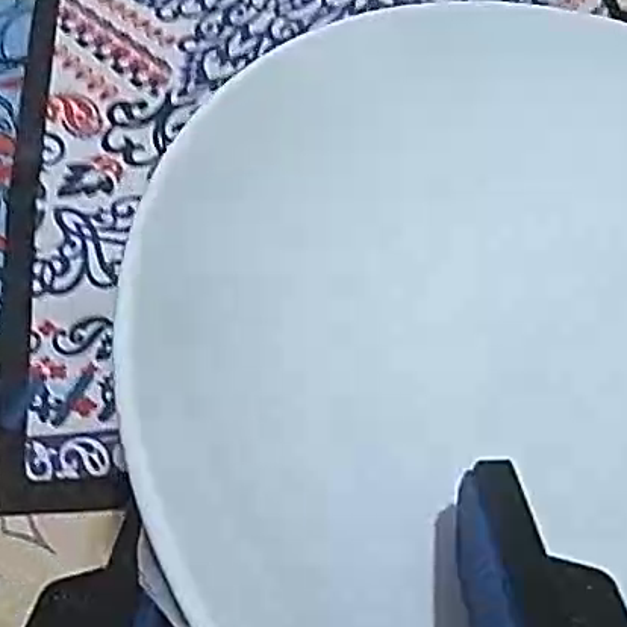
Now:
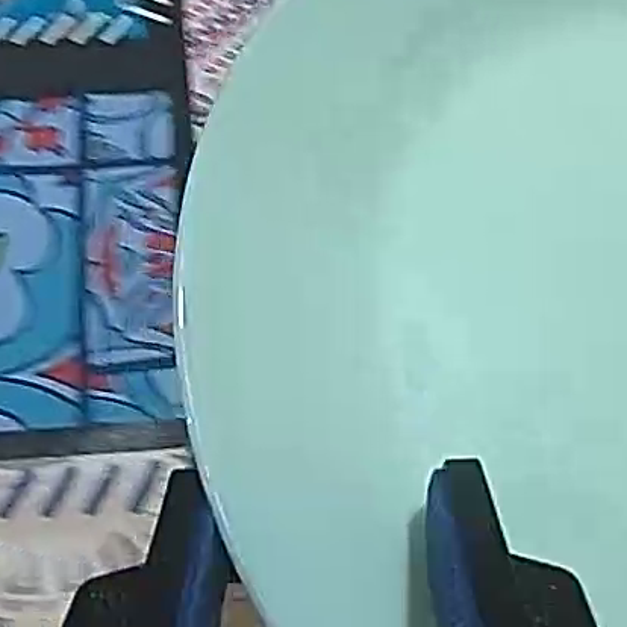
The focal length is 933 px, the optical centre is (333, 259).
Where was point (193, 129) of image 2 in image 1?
[56, 33]
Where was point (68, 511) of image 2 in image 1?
out of view
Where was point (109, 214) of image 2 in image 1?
out of view
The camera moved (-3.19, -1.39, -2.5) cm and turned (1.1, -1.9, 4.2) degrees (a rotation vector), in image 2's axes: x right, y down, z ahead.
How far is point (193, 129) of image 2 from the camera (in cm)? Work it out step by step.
In image 1: (56, 33)
Lens distortion: too large to triangulate
Depth: about 27.5 cm
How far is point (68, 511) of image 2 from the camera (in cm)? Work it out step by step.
In image 1: out of view, so can't triangulate
Depth: about 20.1 cm
